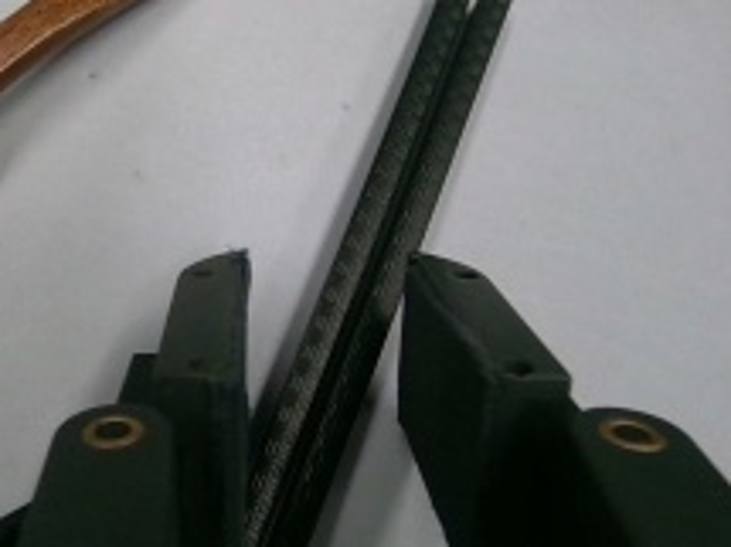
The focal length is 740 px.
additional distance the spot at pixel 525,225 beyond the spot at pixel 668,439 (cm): 6.3
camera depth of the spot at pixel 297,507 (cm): 10.6
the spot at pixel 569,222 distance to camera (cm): 13.8
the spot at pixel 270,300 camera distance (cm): 11.8
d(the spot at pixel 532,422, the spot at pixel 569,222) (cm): 7.0
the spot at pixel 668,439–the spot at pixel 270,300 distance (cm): 6.4
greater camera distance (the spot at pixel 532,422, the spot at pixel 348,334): spot at pixel 348,334
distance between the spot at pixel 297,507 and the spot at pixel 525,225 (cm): 6.4
